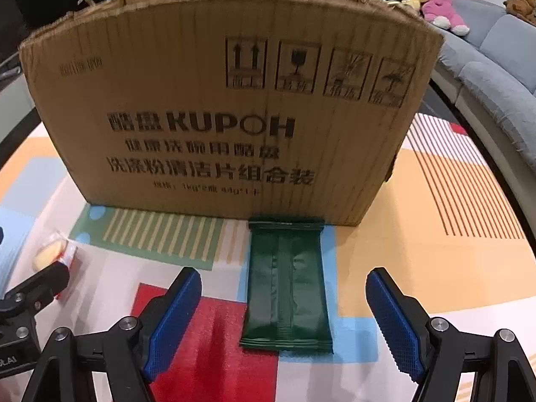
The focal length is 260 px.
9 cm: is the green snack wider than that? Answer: no
